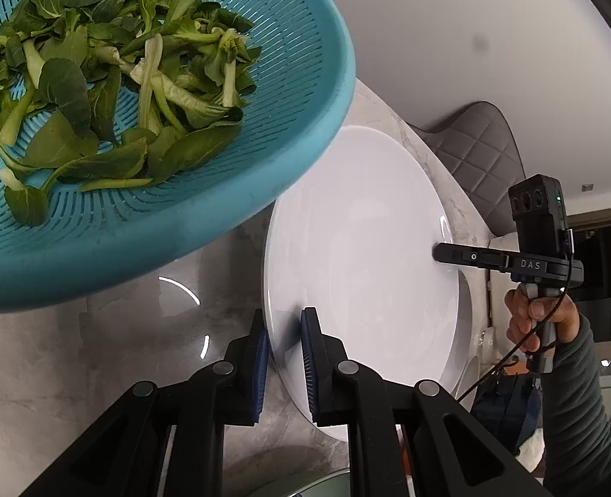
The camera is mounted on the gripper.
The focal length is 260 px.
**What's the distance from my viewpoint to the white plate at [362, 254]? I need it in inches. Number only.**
6.9

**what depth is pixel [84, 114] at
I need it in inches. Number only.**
2.7

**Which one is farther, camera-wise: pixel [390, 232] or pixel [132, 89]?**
pixel [390, 232]

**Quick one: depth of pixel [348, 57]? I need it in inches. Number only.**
3.9

